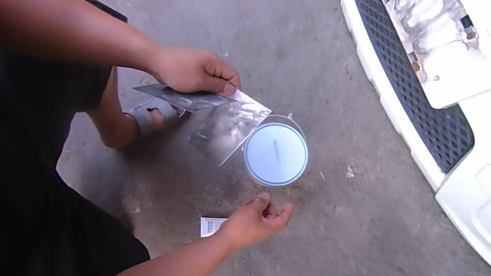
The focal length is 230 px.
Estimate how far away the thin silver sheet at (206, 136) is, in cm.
37.7
